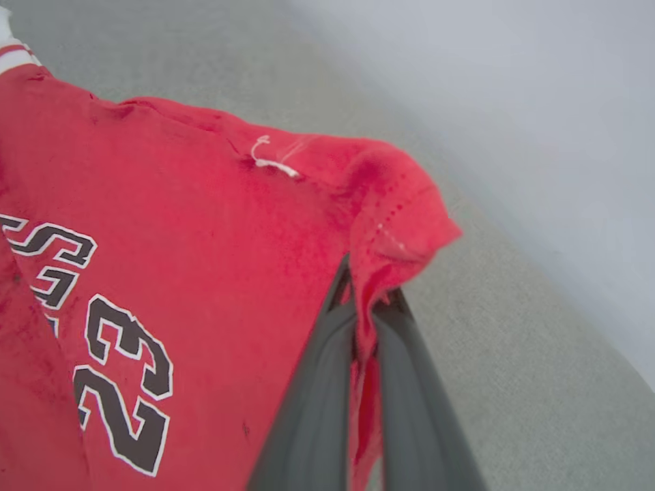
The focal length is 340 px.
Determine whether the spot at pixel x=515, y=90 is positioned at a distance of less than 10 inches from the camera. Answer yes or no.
no
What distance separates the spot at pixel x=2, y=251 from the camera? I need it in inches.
9.1 inches
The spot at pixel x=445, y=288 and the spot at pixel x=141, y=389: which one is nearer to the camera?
the spot at pixel x=141, y=389
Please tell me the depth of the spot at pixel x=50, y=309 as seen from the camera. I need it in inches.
9.4 inches
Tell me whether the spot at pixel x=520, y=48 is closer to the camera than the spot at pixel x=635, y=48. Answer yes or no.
no
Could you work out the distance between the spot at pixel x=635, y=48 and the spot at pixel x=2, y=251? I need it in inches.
21.2 inches
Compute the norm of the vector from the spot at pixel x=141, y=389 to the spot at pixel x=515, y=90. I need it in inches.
18.7 inches
